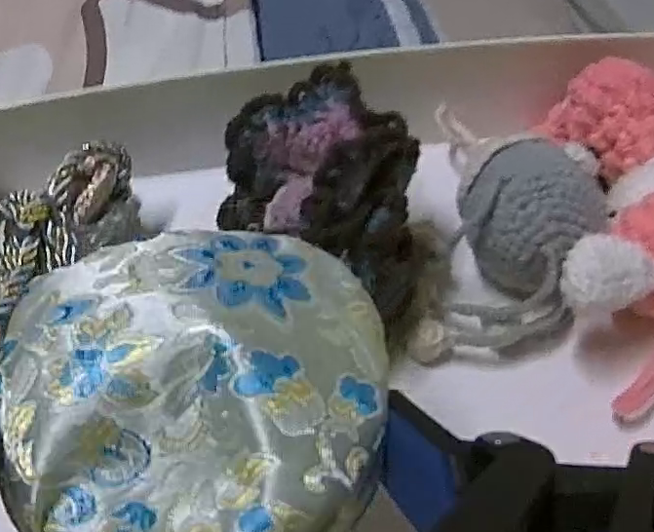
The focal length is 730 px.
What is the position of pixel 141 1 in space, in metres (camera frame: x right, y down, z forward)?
(-0.097, -0.143, 0.364)

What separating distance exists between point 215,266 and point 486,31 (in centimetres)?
28.5

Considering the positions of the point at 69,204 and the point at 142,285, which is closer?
the point at 142,285

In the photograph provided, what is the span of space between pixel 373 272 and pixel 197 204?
10.3 centimetres

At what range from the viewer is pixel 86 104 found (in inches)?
10.52

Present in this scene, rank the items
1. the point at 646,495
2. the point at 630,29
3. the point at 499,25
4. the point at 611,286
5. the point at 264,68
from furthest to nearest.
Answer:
the point at 499,25
the point at 630,29
the point at 264,68
the point at 611,286
the point at 646,495

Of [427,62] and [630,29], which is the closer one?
[427,62]

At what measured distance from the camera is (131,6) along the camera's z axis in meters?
0.36

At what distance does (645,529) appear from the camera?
0.07 meters

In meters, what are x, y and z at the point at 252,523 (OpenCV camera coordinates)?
(-0.010, 0.038, 0.101)

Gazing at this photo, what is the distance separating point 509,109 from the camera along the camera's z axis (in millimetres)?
296

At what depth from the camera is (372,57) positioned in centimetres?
27.4

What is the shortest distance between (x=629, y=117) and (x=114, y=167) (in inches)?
7.56

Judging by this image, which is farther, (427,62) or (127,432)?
(427,62)

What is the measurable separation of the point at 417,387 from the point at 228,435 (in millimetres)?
141

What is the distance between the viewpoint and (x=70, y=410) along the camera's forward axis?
0.358 feet

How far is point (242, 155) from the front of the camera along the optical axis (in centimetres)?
23.0

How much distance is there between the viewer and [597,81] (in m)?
0.26

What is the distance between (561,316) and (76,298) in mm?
171

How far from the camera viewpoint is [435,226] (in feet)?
0.91

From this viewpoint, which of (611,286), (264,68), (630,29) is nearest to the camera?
(611,286)

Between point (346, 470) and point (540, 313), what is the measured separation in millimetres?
147

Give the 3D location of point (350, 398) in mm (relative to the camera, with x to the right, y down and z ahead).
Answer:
(4, 22, 118)
